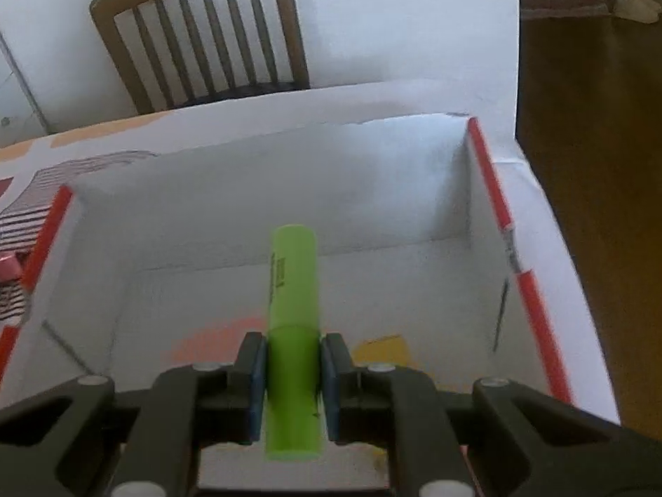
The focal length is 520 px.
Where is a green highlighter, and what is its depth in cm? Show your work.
Pixel: (292, 319)
Opposite edges: (268, 342), (319, 342)
Size in pixels = 319 - 268 = 51 px
True size ≈ 1.3 cm
Distance = focal length * true size / size in pixels = 520 * 1.3 / 51 = 13.3 cm
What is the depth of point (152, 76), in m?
1.181
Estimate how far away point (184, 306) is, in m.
0.373
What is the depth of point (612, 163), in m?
1.392
